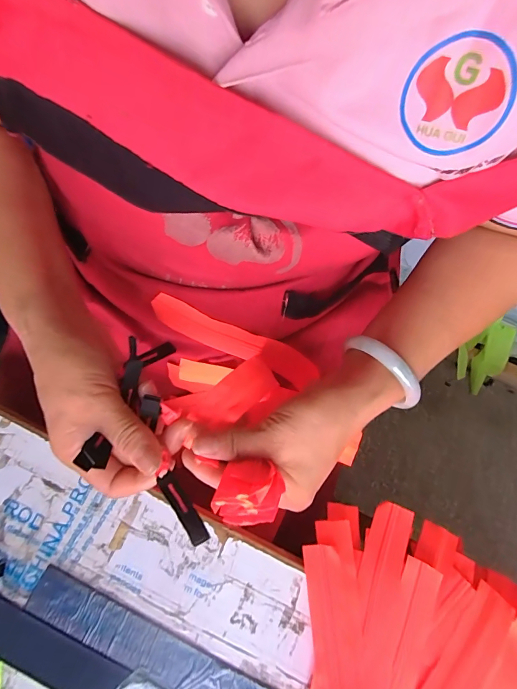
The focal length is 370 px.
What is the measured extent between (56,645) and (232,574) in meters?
0.15

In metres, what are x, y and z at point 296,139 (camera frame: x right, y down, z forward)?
(0.019, -0.103, 0.185)

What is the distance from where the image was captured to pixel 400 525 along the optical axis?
336 mm

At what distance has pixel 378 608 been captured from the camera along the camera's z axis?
308 mm

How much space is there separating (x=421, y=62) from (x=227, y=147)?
94mm

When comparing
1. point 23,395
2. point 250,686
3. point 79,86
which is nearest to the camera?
point 79,86

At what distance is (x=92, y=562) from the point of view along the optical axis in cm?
31.9

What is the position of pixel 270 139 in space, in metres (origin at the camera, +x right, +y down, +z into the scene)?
(0.006, -0.103, 0.184)

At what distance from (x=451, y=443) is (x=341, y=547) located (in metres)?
0.86

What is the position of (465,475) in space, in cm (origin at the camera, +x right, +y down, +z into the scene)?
(59.3, 37.4, 105.2)

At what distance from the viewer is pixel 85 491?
33.4 cm

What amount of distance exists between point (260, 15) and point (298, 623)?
0.41 metres

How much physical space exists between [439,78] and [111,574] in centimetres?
40.8

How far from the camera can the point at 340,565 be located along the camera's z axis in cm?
32.3

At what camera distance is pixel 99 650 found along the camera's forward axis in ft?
0.99

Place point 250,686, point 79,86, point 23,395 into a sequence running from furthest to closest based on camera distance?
point 23,395 → point 250,686 → point 79,86

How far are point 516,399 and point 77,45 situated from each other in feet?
4.32

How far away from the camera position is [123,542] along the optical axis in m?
0.32

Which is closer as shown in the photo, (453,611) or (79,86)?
(79,86)

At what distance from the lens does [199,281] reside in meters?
0.32

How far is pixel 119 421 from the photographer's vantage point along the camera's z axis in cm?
23.2

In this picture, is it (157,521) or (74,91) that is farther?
(157,521)

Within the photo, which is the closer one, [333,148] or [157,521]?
[333,148]
